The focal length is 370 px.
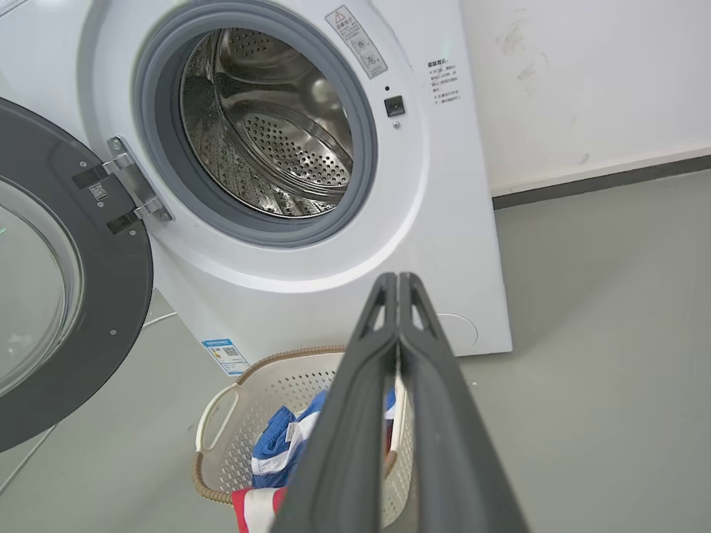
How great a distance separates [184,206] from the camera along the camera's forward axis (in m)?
0.609

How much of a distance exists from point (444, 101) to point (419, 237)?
188 mm

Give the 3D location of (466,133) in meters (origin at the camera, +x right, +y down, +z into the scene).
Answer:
(0.133, -0.161, 0.426)

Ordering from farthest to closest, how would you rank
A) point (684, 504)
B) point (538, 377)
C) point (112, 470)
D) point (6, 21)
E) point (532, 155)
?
point (532, 155) > point (112, 470) > point (538, 377) > point (6, 21) > point (684, 504)

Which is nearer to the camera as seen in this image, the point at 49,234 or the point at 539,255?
the point at 49,234

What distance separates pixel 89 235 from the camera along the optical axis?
536 millimetres

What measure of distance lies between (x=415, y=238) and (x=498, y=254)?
0.124 metres

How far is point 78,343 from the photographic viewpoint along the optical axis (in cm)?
55.0

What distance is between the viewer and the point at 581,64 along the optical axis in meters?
0.830

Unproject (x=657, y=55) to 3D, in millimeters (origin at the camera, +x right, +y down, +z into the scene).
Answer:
(721, -510, 778)

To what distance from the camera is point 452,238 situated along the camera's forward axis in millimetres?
516

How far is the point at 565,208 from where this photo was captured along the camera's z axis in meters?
0.982

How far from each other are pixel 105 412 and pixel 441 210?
0.974 m

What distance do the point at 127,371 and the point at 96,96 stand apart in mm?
802

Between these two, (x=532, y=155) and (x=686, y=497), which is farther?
(x=532, y=155)

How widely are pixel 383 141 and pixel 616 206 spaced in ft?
2.592

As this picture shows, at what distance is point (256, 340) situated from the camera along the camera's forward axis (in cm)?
74.3

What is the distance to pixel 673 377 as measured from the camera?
51.8 centimetres

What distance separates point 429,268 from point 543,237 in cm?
52.3

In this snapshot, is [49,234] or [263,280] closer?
[49,234]

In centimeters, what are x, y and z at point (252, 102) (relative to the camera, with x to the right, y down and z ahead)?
(-23.5, -37.7, 85.6)

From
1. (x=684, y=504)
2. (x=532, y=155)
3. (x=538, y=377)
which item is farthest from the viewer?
(x=532, y=155)

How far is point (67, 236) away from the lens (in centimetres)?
51.6
